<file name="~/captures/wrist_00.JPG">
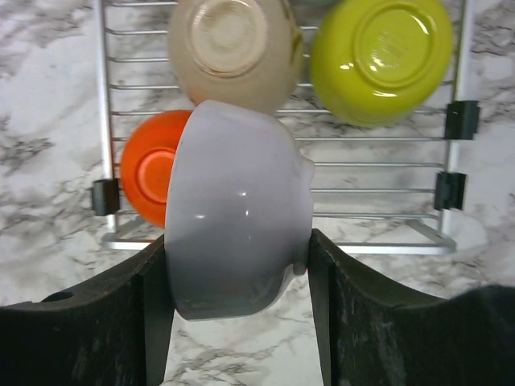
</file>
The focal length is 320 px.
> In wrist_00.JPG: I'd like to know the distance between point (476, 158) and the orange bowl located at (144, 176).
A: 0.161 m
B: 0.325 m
B
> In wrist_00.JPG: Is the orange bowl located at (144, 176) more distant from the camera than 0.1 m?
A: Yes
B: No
A
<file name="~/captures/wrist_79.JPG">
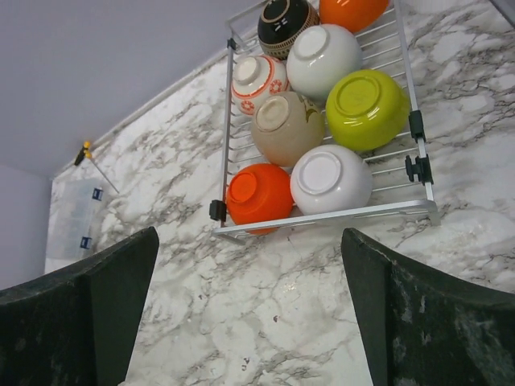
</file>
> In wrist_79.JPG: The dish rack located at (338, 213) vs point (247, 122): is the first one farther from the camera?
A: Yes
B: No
B
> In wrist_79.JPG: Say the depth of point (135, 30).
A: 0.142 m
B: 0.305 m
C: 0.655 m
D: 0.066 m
C
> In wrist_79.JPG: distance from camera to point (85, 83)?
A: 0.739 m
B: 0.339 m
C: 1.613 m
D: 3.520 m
A
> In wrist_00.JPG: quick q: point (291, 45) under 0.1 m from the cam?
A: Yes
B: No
B
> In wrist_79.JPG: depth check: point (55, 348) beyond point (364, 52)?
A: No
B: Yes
A
